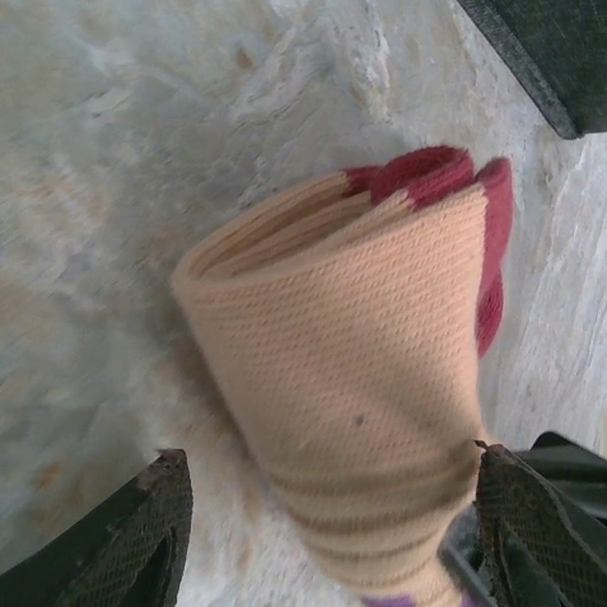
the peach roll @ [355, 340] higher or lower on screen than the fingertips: higher
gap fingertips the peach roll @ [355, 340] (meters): 0.028
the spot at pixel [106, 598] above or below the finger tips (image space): below
